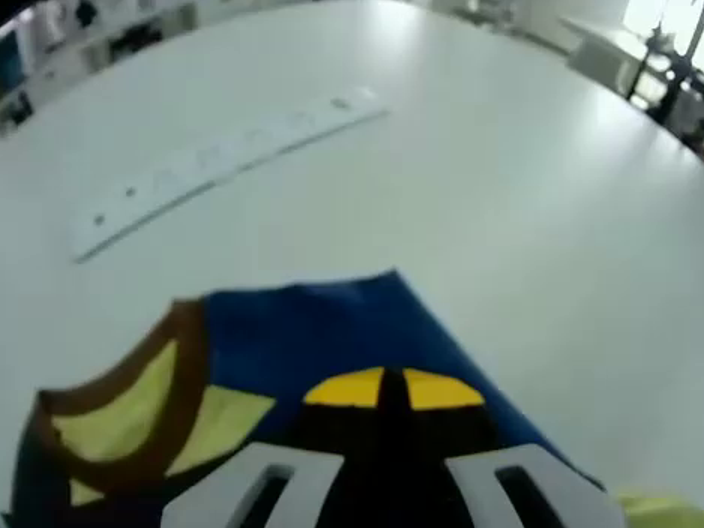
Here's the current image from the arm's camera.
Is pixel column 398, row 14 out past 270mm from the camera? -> yes
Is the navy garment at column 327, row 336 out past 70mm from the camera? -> yes
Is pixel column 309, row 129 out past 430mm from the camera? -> no
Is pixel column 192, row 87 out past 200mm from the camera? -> yes
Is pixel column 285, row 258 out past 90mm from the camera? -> yes
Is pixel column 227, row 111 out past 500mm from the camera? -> no
